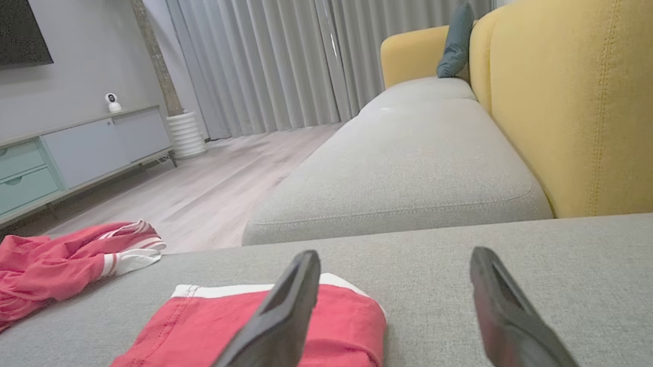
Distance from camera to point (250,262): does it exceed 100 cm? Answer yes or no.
No
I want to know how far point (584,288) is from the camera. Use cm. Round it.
25 cm
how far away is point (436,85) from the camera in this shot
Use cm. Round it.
211 cm
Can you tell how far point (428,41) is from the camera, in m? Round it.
2.66 m
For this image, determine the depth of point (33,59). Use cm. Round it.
265 cm
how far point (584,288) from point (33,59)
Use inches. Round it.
126 in
